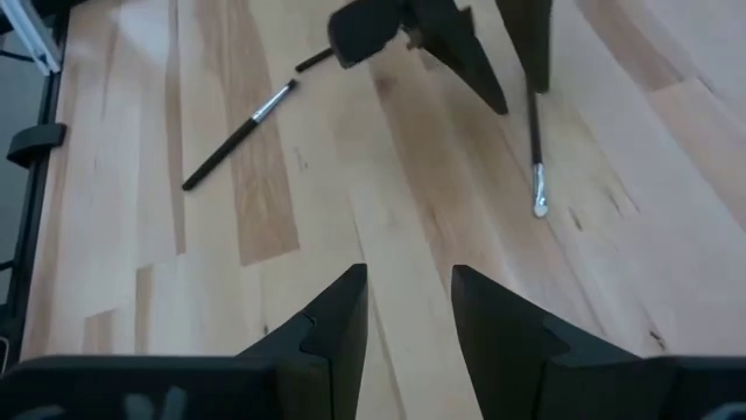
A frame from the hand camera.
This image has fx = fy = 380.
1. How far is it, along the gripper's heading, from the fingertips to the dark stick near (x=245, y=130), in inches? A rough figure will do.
9in.
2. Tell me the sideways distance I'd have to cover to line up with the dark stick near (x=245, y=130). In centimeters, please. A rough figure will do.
12cm to the left.
